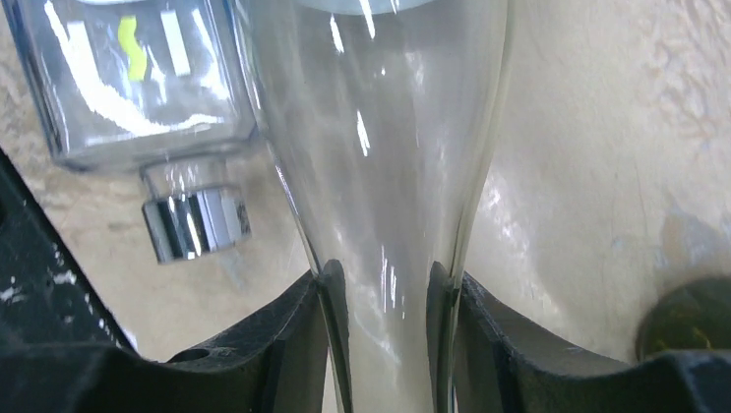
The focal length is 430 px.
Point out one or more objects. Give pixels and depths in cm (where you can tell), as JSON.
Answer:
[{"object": "square bottle", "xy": [136, 80], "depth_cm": 13.2}, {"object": "table", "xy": [608, 129], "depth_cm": 18.9}, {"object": "clear wine bottle", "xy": [382, 129]}]

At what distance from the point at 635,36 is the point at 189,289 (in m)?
0.243

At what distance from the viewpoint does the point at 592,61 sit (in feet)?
0.615

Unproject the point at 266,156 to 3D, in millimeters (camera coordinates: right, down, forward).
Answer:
(-47, -24, 209)

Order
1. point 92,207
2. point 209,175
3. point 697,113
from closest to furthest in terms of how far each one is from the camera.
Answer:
point 209,175, point 697,113, point 92,207

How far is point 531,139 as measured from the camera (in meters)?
0.194

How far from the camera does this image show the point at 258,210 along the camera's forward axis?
0.212 meters

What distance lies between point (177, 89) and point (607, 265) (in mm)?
193

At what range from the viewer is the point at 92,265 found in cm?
22.5

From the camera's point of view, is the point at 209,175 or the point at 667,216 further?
the point at 667,216

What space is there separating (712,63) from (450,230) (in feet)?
0.455

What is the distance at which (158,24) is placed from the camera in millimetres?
132

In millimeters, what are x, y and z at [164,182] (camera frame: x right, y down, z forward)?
(-69, -8, 151)

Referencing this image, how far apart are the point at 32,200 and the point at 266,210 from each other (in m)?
0.120

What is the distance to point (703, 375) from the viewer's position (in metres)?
0.032

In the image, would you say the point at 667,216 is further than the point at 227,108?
Yes

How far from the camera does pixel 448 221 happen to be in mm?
202

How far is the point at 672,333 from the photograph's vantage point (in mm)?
168
